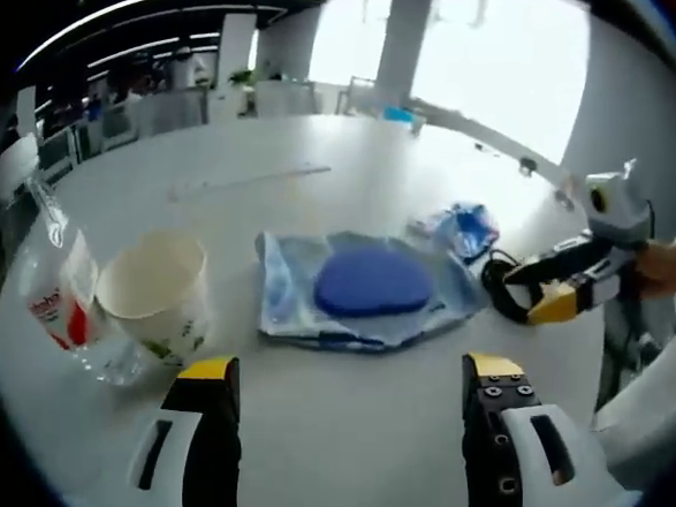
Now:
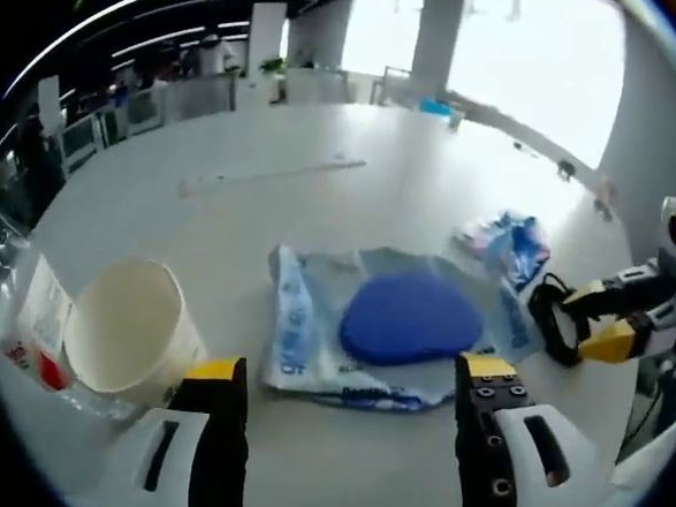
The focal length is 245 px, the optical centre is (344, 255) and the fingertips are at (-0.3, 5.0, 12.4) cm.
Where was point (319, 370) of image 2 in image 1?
[300, 320]
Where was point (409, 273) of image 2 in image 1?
[368, 250]
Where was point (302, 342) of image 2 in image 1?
[285, 300]
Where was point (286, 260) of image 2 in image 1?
[269, 241]
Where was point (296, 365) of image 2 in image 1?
[281, 317]
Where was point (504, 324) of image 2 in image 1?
[454, 288]
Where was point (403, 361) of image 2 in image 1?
[367, 314]
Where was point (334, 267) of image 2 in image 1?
[307, 247]
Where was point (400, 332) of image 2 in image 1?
[362, 292]
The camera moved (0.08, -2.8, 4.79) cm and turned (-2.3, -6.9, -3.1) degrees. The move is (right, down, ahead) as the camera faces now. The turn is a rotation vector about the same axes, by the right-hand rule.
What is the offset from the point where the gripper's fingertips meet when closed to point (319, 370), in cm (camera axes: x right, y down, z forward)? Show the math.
Match in image 1: (300, 320)
Lens distortion: too large to triangulate
Depth by eye ≈ 13.5 cm
Right of the camera ≈ -1.5 cm
Down from the camera ≈ 6.9 cm
From the fingertips = (right, down, depth) − fingertips = (-1.5, 6.9, 13.5) − (-0.3, 5.0, 12.4) = (-1.2, 1.9, 1.1) cm
Would the fingertips close on that exact spot? no
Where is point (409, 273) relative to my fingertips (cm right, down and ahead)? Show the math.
Match in image 1: (368, 250)
Lens distortion: small
With the camera's turn undone = (368, 250) rotated by (2.3, 6.9, 3.1) degrees = (399, 242)
Shift in y = 242 − 273 = -31 px
Pixels from centre = 242 − 255 = -13 px
Depth = (focal length × move down − pixels from centre × move ahead) / shift = (245 × (-2.8) − (-13) × 4.79) / (-31) = (-686 − (-62.27)) / (-31) = -623.73 / (-31) = 20.1 cm
Right of the camera ≈ 5.5 cm
Down from the camera ≈ 1.6 cm
From the fingertips = (right, down, depth) − fingertips = (5.5, 1.6, 20.1) − (-0.3, 5.0, 12.4) = (5.8, -3.4, 7.7) cm
Would the fingertips close on that exact spot? no
